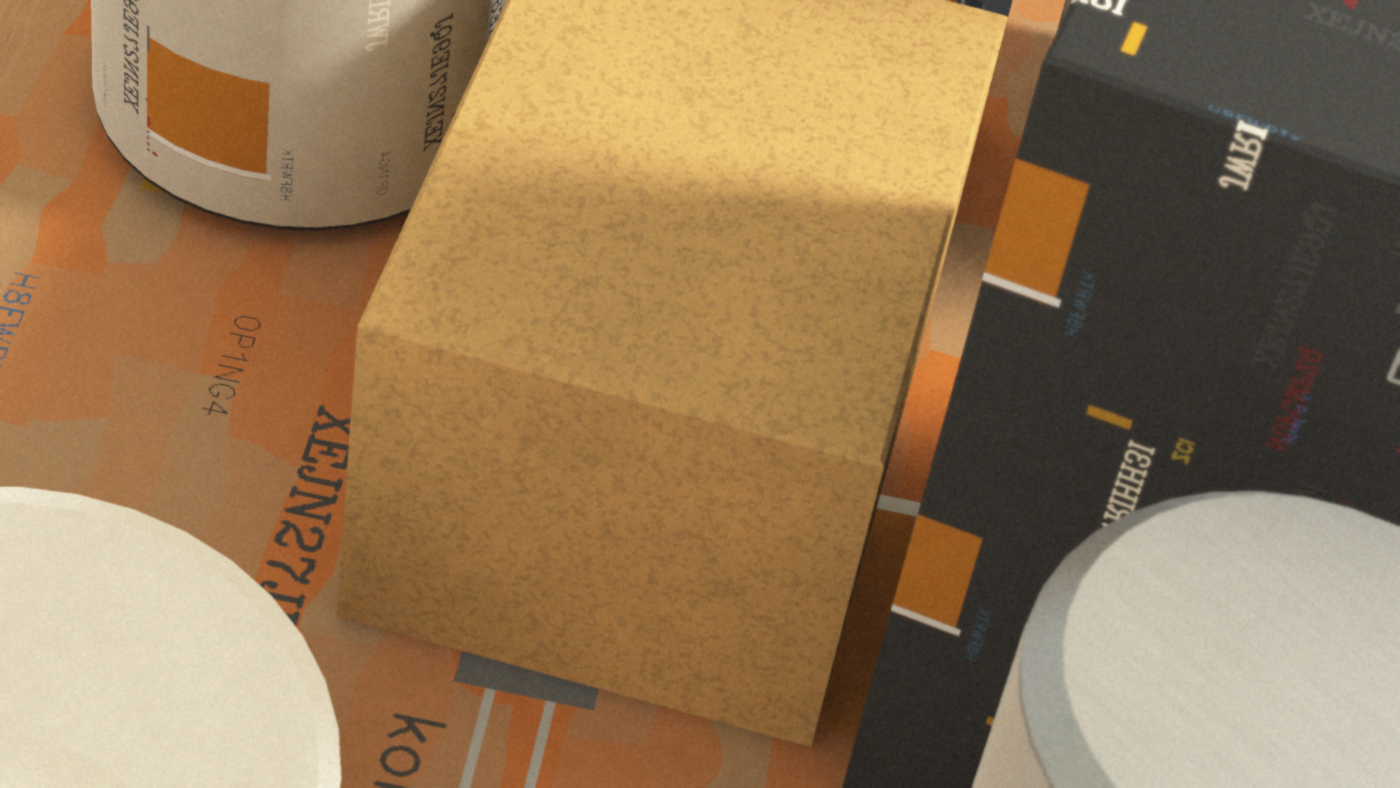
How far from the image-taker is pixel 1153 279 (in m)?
0.393

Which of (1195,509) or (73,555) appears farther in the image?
(73,555)

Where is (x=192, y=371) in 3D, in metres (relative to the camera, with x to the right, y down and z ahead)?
(-0.085, -0.004, 0.529)

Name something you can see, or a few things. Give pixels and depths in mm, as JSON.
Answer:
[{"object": "box", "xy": [660, 341], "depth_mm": 454}]

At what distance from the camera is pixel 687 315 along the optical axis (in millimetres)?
458

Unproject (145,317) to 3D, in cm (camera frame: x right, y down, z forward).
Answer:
(-9.4, -1.3, 53.6)

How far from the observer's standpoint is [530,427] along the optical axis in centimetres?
45.5

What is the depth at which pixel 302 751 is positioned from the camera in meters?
0.446

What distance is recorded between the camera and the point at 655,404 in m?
0.446

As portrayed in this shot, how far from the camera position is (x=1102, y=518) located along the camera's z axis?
0.425 meters

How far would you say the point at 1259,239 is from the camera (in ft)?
1.256

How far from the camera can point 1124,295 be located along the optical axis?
0.397m

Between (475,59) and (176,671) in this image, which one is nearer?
(176,671)

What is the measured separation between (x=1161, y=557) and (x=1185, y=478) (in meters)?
0.051

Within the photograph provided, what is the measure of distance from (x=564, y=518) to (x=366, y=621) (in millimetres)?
47

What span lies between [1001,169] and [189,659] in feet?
0.653

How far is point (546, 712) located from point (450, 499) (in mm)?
41

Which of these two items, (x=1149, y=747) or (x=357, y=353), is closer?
(x=1149, y=747)
